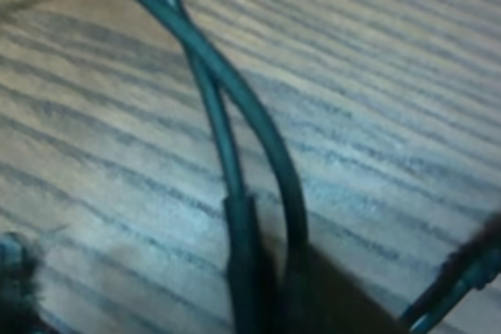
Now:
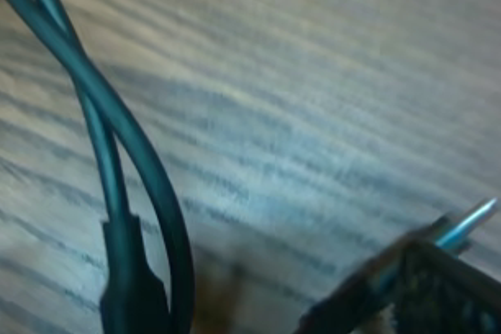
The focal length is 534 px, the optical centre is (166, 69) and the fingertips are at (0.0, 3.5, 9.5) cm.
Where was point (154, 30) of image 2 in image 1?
[214, 18]
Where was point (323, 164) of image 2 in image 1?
[386, 151]
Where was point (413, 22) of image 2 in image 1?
[479, 8]
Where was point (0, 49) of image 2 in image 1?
[62, 37]
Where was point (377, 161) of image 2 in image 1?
[442, 148]
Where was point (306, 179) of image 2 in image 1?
[370, 165]
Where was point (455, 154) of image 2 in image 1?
out of view
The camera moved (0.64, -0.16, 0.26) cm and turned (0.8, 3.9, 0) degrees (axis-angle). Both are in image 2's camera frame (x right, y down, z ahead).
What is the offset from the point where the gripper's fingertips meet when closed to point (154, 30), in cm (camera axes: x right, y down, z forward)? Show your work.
In image 1: (214, 18)
Lens distortion: small
Without the rotation = (214, 18) rotated by (-0.8, -3.9, 0) degrees = (177, 26)
Parallax in x = 177 − 154 = 23 px
Pixels from centre = 177 − 166 = 11 px
Depth = (focal length × move right − pixels from centre × move ahead) / parallax = (534 × 0.64 − 11 × 0.26) / 23 = (341.76 − 2.86) / 23 = 338.9 / 23 = 14.7 cm
Right of the camera = (x − centre x) × depth / focal length = (154 − 166) × 14.7 / 534 = -0.3 cm
Down from the camera = (y − centre y) × depth / focal length = (30 − 69) × 14.7 / 534 = -1.1 cm
From the fingertips = (right, down, depth) − fingertips = (-0.3, -1.1, 14.7) − (0.0, 3.5, 9.5) = (-0.3, -4.6, 5.2) cm
Between the fingers? no
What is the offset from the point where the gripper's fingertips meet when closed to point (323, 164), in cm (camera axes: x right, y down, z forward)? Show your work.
In image 1: (386, 151)
Lens distortion: small
Without the rotation = (386, 151) rotated by (-0.8, -3.9, 0) degrees = (345, 156)
Parallax in x = 345 − 323 = 22 px
Pixels from centre = 345 − 166 = 179 px
Depth = (focal length × move right − pixels from centre × move ahead) / parallax = (534 × 0.64 − 179 × 0.26) / 22 = (341.76 − 46.54) / 22 = 295.22 / 22 = 13.4 cm
Right of the camera = (x − centre x) × depth / focal length = (323 − 166) × 13.4 / 534 = 3.9 cm
Down from the camera = (y − centre y) × depth / focal length = (164 − 69) × 13.4 / 534 = 2.4 cm
From the fingertips = (right, down, depth) − fingertips = (3.9, 2.4, 13.4) − (0.0, 3.5, 9.5) = (3.9, -1.1, 3.9) cm
Between the fingers? no
